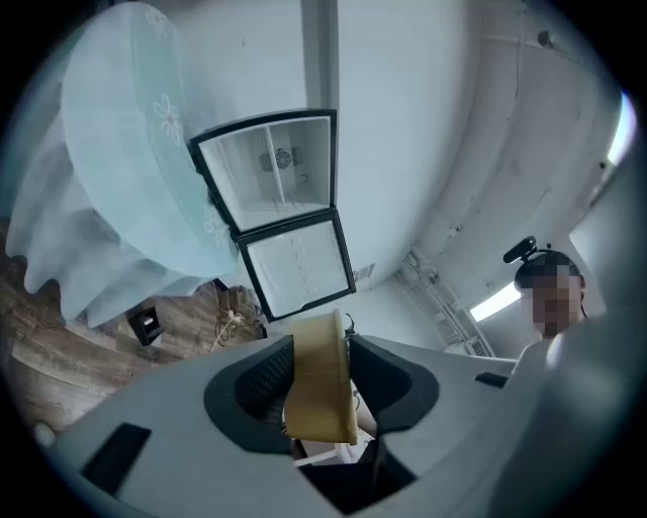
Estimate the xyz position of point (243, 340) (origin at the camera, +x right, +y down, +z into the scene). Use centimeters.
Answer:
(-100.3, 101.3, 164.1)

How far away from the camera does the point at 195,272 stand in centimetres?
30.2

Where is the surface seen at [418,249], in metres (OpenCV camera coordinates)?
(1.672, -0.176, 2.453)

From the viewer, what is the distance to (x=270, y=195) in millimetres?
743

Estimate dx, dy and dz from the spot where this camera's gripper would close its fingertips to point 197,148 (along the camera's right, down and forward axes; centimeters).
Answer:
(-38.1, -38.3, 20.3)

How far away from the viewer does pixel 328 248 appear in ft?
2.28

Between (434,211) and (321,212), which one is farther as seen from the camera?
(434,211)

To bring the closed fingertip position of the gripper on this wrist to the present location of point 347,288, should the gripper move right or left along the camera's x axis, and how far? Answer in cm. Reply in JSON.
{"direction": "right", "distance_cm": 11.0}

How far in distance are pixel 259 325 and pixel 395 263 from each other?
2.58 m

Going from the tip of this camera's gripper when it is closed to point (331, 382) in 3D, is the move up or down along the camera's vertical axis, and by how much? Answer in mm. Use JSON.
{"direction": "down", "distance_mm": 35}

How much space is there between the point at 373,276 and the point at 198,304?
2.66 meters

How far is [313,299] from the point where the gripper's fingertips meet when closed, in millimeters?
628

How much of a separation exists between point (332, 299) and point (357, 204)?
0.97m

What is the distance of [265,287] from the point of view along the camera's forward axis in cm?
63.1

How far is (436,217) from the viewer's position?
190.5 centimetres

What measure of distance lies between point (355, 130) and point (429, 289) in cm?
277.8

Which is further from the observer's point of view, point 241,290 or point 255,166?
point 241,290

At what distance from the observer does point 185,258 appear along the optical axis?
0.895 feet

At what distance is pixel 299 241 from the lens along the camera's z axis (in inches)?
25.89

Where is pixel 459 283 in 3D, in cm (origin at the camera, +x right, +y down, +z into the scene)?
(207.6, 37.6, 186.7)

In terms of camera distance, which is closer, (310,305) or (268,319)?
(268,319)

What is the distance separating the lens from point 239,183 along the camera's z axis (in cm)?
63.0

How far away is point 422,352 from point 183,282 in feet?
1.58

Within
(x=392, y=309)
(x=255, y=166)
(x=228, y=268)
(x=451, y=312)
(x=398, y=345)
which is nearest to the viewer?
(x=398, y=345)

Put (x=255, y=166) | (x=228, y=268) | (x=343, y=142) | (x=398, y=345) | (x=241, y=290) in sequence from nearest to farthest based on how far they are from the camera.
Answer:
(x=398, y=345), (x=228, y=268), (x=255, y=166), (x=343, y=142), (x=241, y=290)

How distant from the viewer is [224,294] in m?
1.61

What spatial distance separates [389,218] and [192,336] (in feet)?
7.38
